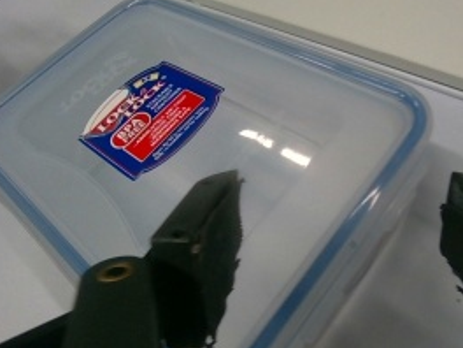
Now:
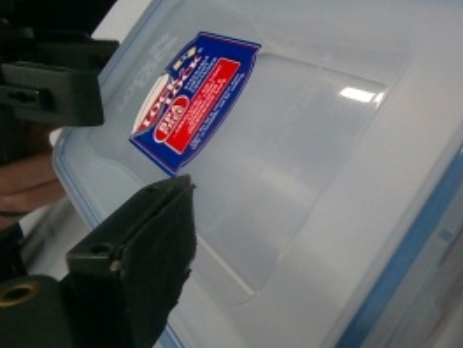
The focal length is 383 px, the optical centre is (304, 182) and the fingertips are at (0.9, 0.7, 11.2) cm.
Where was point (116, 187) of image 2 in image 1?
[57, 179]
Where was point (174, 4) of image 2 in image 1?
[131, 26]
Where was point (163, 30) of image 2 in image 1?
[120, 47]
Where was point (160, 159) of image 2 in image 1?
[118, 162]
